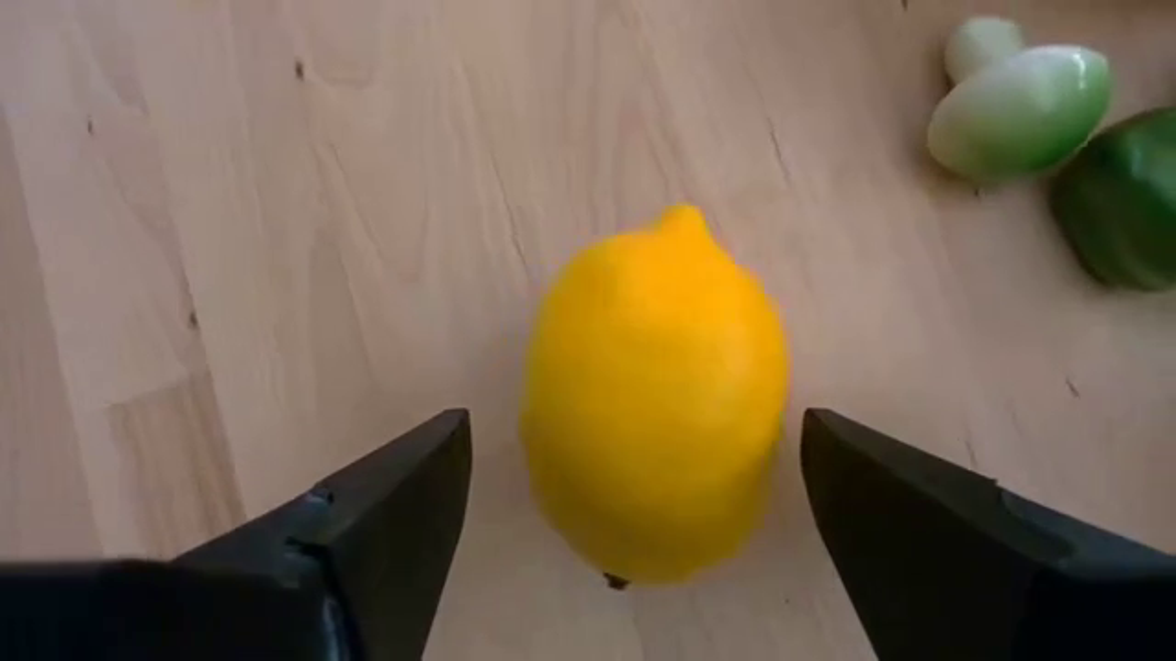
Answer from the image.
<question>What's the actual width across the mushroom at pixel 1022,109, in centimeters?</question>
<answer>2.5 cm</answer>
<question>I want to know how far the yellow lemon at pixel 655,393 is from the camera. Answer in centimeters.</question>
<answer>9.6 cm</answer>
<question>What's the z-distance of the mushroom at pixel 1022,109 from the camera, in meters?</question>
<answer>0.109 m</answer>
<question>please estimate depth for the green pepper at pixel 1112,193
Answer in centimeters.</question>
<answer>11.2 cm</answer>
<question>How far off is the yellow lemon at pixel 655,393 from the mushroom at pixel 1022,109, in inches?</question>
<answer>3.4 in</answer>
